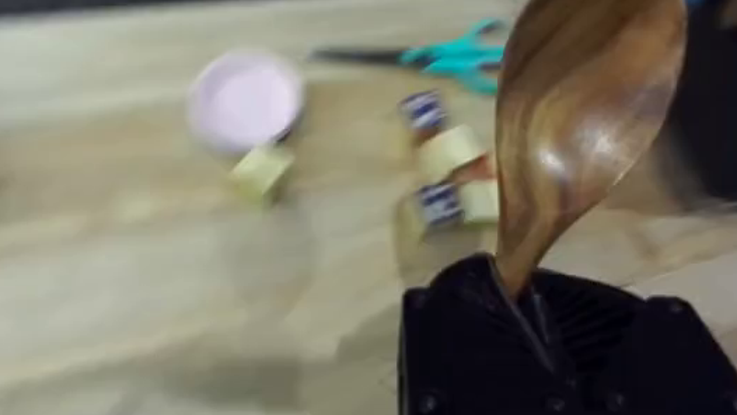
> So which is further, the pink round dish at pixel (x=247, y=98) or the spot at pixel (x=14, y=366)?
The pink round dish at pixel (x=247, y=98).
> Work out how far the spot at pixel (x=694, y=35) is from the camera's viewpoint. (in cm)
Approximately 38.9 cm.
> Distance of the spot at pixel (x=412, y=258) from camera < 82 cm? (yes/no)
Yes.
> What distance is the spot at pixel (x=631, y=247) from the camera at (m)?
Approximately 0.419 m.
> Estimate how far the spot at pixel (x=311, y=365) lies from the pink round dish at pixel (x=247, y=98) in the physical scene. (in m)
Approximately 0.213 m.
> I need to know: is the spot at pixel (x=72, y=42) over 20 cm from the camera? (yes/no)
Yes.
